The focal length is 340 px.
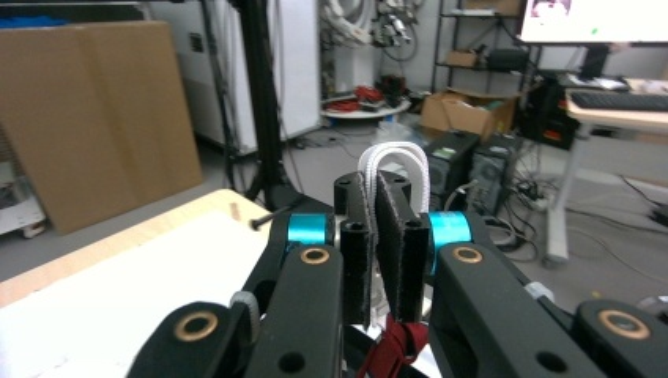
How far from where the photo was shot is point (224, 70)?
1180mm

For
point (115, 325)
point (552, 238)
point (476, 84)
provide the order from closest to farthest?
1. point (115, 325)
2. point (552, 238)
3. point (476, 84)

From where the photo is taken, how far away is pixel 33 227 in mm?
1605

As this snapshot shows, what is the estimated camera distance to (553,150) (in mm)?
2434

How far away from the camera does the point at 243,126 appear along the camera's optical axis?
202.8 centimetres

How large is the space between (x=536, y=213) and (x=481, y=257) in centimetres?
192.2

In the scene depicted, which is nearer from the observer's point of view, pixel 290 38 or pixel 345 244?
pixel 345 244

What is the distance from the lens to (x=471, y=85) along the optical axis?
9.423 ft

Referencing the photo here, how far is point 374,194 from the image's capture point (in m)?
0.108

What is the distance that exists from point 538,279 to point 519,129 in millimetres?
1502

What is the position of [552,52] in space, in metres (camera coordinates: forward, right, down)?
(2.372, 1.526, -0.948)

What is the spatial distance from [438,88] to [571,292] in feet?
7.430

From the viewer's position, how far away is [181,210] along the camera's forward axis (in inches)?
24.76

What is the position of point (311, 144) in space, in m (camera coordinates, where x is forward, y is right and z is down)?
(2.566, -0.168, -0.332)

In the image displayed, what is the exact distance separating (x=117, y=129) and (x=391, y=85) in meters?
2.307

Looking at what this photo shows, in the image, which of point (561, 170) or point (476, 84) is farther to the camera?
point (476, 84)

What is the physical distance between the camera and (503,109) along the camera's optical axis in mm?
2275

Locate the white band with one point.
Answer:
(394,158)
